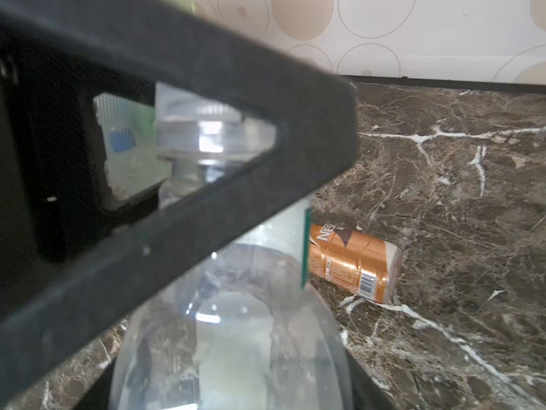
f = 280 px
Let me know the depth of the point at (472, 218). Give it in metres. The camera is 0.348 metres from the point at (472, 218).
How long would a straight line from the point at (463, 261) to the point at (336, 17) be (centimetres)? About 37.1 centimetres apart.
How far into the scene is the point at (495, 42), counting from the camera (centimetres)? Its depth is about 41.3 centimetres.
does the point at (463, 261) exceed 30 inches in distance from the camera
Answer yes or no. No.
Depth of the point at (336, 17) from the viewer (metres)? Estimated at 0.451 metres.
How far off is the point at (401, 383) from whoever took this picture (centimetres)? Estimated at 29.1 centimetres.
